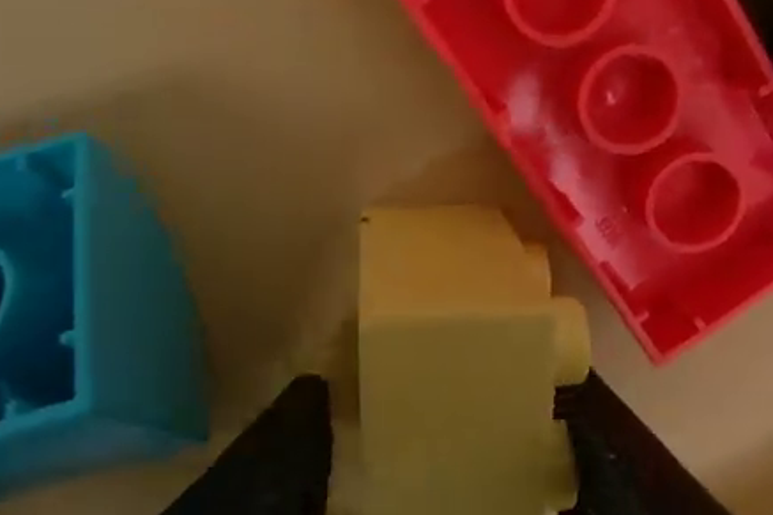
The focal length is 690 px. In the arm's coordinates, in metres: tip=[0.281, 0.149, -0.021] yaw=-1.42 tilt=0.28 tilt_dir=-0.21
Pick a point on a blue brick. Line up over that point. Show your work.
Blue brick: at (135, 326)
Where the gripper would land: (445, 407)
Offset right in the picture ~ -0.037 m
Offset up in the picture ~ 0.018 m
Picture right, in the arm's axes = (cos(yaw), sin(yaw)) = (cos(-1.42), sin(-1.42)) = (0.150, -0.989)
Picture up, in the arm's axes = (-sin(yaw), cos(yaw)) = (0.989, 0.150)
Move = offset right * picture right + offset up * picture up = -0.037 * (0.150, -0.989) + 0.018 * (0.989, 0.150) = (0.012, 0.039) m
Goal = tip + move = (0.281, 0.149) + (0.012, 0.039) = (0.293, 0.188) m
Distance to move = sqrt(0.012**2 + 0.039**2) = 0.041 m
Lined up already (within 0.02 m)? 0.041 >= 0.02, so no
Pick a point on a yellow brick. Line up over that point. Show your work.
Yellow brick: at (459, 392)
Where the gripper would land: (445, 407)
Offset right in the picture ~ -0.001 m
Offset up in the picture ~ 0.015 m
Picture right, in the arm's axes = (cos(yaw), sin(yaw)) = (cos(-1.42), sin(-1.42)) = (0.150, -0.989)
Picture up, in the arm's axes = (-sin(yaw), cos(yaw)) = (0.989, 0.150)
Move = offset right * picture right + offset up * picture up = -0.001 * (0.150, -0.989) + 0.015 * (0.989, 0.150) = (0.015, 0.003) m
Goal = tip + move = (0.281, 0.149) + (0.015, 0.003) = (0.296, 0.152) m
Distance to move = sqrt(0.015**2 + 0.003**2) = 0.015 m
Lined up already (within 0.02 m)? 0.015 < 0.02, so yes
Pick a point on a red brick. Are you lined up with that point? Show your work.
Red brick: at (710, 206)
Where the gripper would land: (445, 407)
Offset right in the picture ~ 0.034 m
Offset up in the picture ~ 0.028 m
Picture right, in the arm's axes = (cos(yaw), sin(yaw)) = (cos(-1.42), sin(-1.42)) = (0.150, -0.989)
Picture up, in the arm's axes = (-sin(yaw), cos(yaw)) = (0.989, 0.150)
Move = offset right * picture right + offset up * picture up = 0.034 * (0.150, -0.989) + 0.028 * (0.989, 0.150) = (0.033, -0.029) m
Goal = tip + move = (0.281, 0.149) + (0.033, -0.029) = (0.314, 0.120) m
Distance to move = sqrt(0.033**2 + (-0.029)**2) = 0.044 m
Lined up (within 0.02 m)? 0.044 >= 0.02, so no
